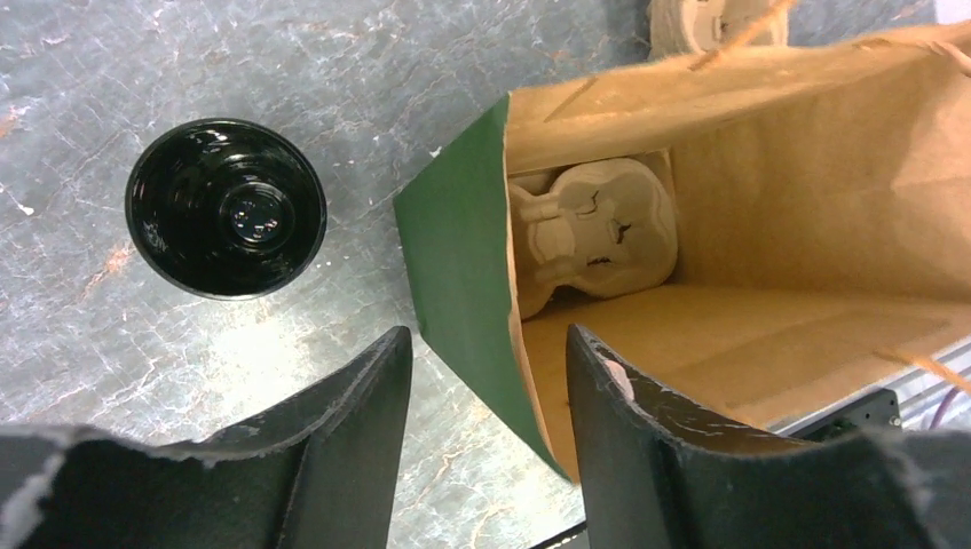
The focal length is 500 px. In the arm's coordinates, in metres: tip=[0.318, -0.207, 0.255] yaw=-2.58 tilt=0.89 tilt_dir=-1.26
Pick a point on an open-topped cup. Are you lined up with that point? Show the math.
Open-topped cup: at (226, 208)
Where the gripper would land, going straight down: (397, 291)
Gap right in the image ≈ -0.113 m
Gap up in the image ≈ 0.058 m
Image right, in the arm's axes = (cos(yaw), sin(yaw)) = (cos(-2.58), sin(-2.58)) = (-0.846, -0.533)
Image up, in the arm's axes = (-sin(yaw), cos(yaw)) = (0.533, -0.846)
Move = gap right × image right + gap up × image up = -0.113 × (-0.846, -0.533) + 0.058 × (0.533, -0.846) = (0.127, 0.011) m
New position = tip + move = (0.318, -0.207) + (0.127, 0.011) = (0.445, -0.196) m
Length of the move = √(0.127² + 0.011²) = 0.127 m
Lined up (within 0.02 m)? 0.127 ≥ 0.02, so no
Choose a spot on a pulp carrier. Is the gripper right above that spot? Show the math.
Pulp carrier: at (595, 229)
Where the gripper would land, going straight down: (397, 291)
Gap right in the image ≈ 0.154 m
Gap up in the image ≈ 0.047 m
Image right, in the arm's axes = (cos(yaw), sin(yaw)) = (cos(-2.58), sin(-2.58)) = (-0.846, -0.533)
Image up, in the arm's axes = (-sin(yaw), cos(yaw)) = (0.533, -0.846)
Move = gap right × image right + gap up × image up = 0.154 × (-0.846, -0.533) + 0.047 × (0.533, -0.846) = (-0.105, -0.122) m
New position = tip + move = (0.318, -0.207) + (-0.105, -0.122) = (0.213, -0.329) m
Length of the move = √((-0.105)² + (-0.122)²) = 0.161 m
Lined up (within 0.02 m)? 0.161 ≥ 0.02, so no
